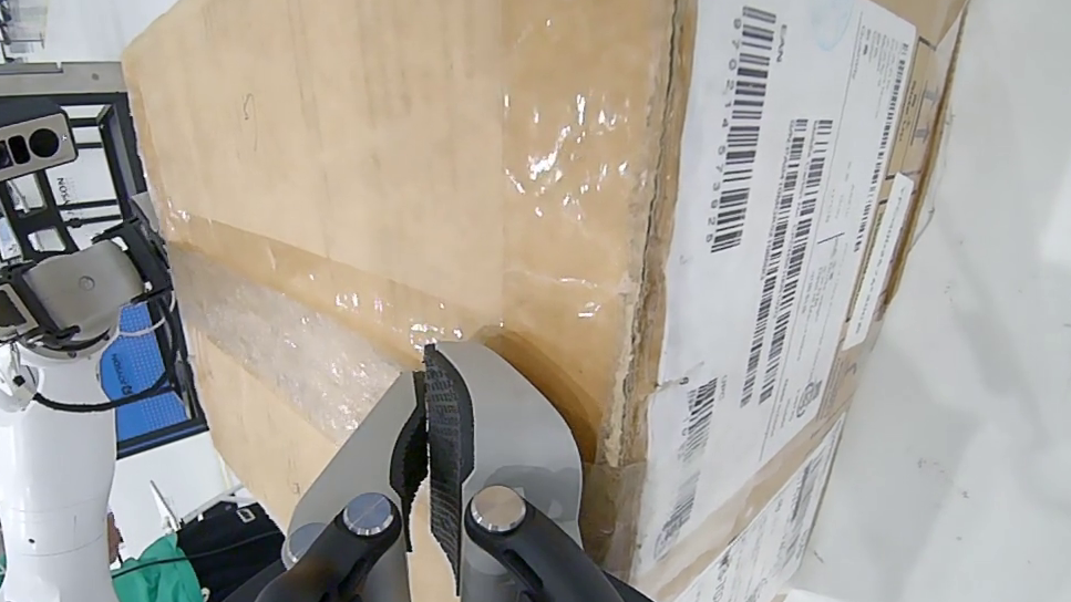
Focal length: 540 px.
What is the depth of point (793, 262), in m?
0.10
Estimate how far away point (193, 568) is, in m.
0.86
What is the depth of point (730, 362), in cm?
10.0
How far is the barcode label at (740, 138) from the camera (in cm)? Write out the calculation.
Actual span ≈ 3.4 cm
Opposite edges: (724, 251), (760, 9)
Span in the image = √((760 - 724)² + (251 - 9)²) = 245 px
Distance from the camera = focal length × actual span / span in the image = 540 × 3.4 / 245 = 7.5 cm
